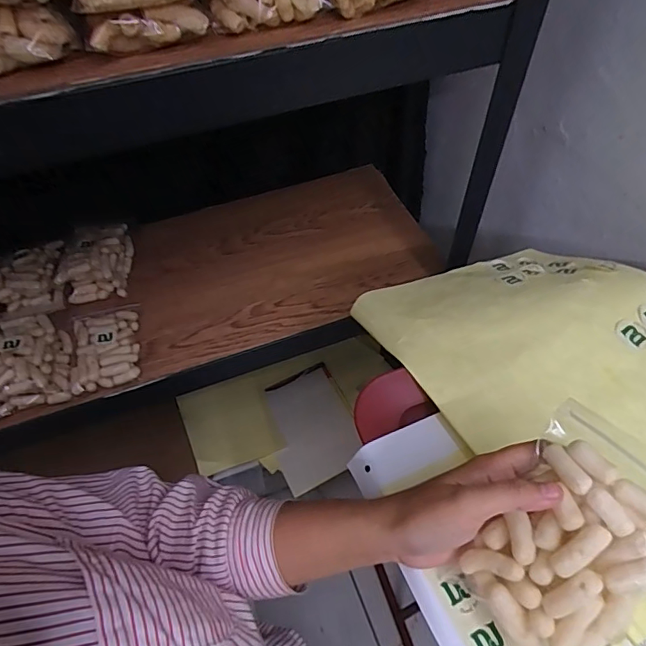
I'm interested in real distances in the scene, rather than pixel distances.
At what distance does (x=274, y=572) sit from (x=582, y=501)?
19.8 cm

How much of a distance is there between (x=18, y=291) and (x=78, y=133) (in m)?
0.373

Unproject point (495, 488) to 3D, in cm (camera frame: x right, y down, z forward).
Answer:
(9.3, 9.0, 26.0)

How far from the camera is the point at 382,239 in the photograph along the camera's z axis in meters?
0.763

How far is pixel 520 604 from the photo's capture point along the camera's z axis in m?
0.262

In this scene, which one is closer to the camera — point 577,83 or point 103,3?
point 103,3

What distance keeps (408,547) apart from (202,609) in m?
0.123

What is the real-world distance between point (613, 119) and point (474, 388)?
356 millimetres

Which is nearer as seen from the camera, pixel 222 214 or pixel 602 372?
pixel 602 372

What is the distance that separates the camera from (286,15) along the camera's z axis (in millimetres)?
363

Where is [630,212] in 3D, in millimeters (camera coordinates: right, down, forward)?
(331, -120, 519)

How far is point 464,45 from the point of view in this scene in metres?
0.403

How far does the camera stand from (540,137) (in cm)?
62.0

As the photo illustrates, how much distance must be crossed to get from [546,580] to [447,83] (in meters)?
0.704

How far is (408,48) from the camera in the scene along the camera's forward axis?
1.277ft

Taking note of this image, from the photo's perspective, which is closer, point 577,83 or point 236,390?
point 577,83

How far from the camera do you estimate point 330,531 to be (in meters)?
0.299

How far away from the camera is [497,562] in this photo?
0.272 meters

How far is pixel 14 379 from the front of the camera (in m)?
0.548

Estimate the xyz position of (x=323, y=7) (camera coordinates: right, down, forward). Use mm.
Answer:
(1, -237, 362)

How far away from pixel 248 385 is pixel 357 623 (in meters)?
0.484

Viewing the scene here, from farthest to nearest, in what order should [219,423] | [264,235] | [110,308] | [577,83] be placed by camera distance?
[219,423] → [264,235] → [110,308] → [577,83]

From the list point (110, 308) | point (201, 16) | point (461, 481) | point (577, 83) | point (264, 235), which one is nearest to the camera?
point (461, 481)
